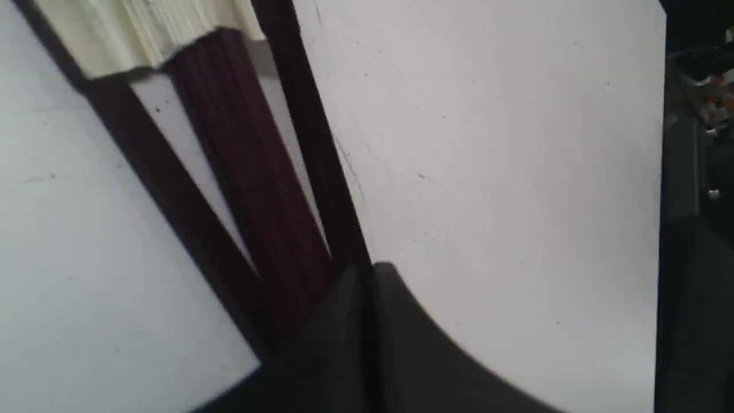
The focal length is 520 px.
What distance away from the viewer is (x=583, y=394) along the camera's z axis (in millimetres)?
241

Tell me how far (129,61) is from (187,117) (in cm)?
2.1

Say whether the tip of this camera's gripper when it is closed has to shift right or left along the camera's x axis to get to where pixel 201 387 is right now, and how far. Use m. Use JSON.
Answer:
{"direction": "left", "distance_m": 0.040}

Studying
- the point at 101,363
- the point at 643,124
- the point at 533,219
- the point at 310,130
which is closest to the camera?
the point at 101,363

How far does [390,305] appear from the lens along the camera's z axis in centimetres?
9.4

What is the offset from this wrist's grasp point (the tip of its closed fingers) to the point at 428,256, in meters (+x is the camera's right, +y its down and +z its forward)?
(0.023, 0.000, 0.071)

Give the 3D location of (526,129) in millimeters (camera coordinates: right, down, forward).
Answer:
(86, -25, 272)

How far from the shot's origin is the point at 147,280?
4.83 inches

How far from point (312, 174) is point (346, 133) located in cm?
2.7

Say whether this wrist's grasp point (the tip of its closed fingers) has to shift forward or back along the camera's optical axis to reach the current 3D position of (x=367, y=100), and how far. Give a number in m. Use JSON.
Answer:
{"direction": "forward", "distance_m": 0.072}

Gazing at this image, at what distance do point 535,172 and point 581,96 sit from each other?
0.098 metres

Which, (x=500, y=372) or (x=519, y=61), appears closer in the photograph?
(x=500, y=372)

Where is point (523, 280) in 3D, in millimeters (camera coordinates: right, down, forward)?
(72, 46, 232)

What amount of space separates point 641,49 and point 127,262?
464 mm

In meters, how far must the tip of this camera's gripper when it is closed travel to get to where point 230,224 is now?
0.044

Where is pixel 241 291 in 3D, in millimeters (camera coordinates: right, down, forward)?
(-32, 30, 137)

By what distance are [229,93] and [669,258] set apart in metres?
0.336

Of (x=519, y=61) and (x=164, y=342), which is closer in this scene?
(x=164, y=342)

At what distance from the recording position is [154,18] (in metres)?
0.127

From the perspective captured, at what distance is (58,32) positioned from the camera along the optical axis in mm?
116

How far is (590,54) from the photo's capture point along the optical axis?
36.6 centimetres

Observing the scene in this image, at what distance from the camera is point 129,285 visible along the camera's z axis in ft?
0.393

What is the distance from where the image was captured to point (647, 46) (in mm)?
467

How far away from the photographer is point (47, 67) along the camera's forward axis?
12.0 centimetres

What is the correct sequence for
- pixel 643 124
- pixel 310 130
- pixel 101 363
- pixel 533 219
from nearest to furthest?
pixel 101 363, pixel 310 130, pixel 533 219, pixel 643 124

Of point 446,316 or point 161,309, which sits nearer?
point 161,309

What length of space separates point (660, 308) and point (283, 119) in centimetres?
29.4
